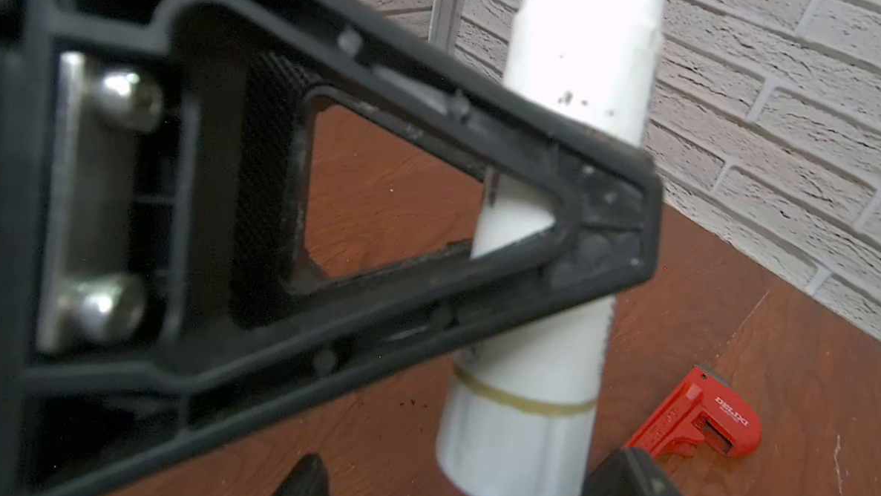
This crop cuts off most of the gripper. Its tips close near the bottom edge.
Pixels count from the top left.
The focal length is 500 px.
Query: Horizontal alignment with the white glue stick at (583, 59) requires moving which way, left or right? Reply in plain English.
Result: Going by the photo, right.
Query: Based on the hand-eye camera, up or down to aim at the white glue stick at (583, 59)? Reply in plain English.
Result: Up.
